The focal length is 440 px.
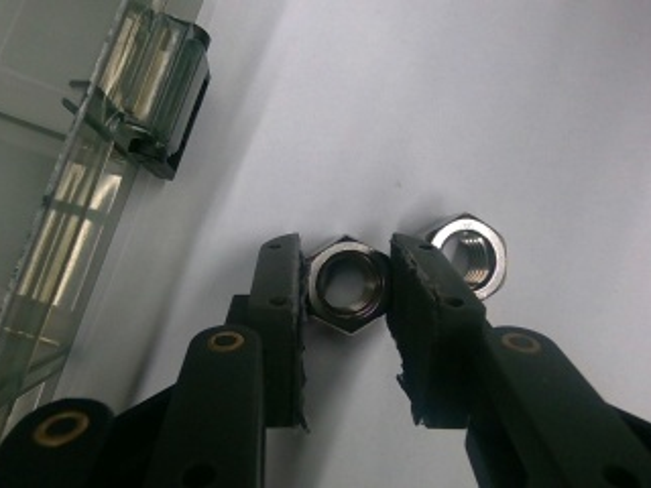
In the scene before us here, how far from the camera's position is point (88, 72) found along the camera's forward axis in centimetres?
10.4

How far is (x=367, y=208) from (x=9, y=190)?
0.283 ft

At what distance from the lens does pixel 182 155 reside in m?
0.10

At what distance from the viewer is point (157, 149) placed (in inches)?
3.16

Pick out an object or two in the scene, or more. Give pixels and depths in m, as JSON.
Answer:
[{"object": "tabletop", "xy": [586, 123], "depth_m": 0.130}]

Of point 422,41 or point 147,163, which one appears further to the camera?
point 422,41

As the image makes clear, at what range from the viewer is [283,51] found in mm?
114

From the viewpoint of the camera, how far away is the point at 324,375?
0.11m

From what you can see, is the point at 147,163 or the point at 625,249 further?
the point at 625,249

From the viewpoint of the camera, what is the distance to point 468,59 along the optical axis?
12.3 cm

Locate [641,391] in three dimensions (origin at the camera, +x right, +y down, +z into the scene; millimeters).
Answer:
(91, 43, 130)

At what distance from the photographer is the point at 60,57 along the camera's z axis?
10.2 centimetres

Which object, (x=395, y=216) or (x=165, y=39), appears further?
(x=395, y=216)

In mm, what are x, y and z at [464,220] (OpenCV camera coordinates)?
(33, -6, 108)

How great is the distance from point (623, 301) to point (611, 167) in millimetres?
39

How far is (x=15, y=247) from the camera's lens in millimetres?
99

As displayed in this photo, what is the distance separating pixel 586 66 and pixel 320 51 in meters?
0.08

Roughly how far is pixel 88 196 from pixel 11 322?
2.3 centimetres
